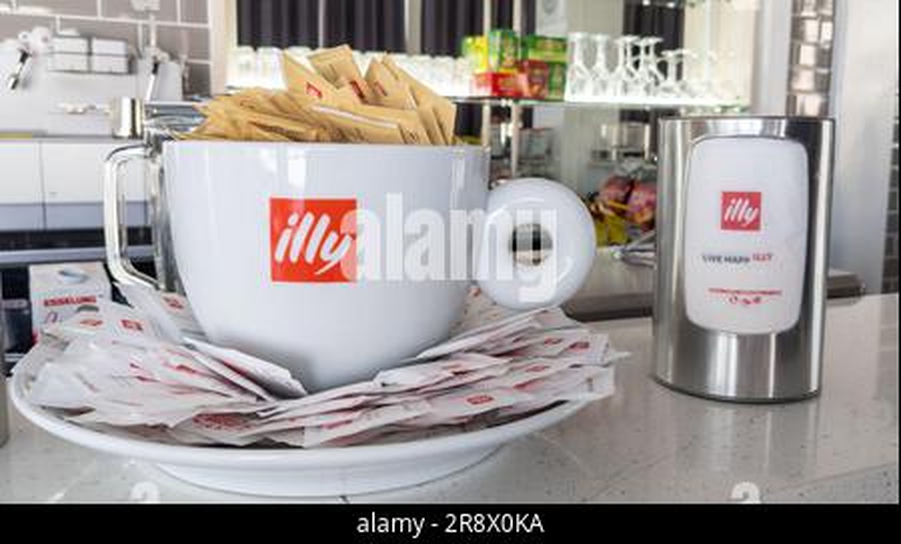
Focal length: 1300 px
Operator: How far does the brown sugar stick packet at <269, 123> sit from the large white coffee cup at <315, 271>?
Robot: ~94mm
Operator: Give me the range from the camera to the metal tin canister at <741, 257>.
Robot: ~896mm
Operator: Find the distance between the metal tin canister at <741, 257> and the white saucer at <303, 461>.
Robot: ~378mm
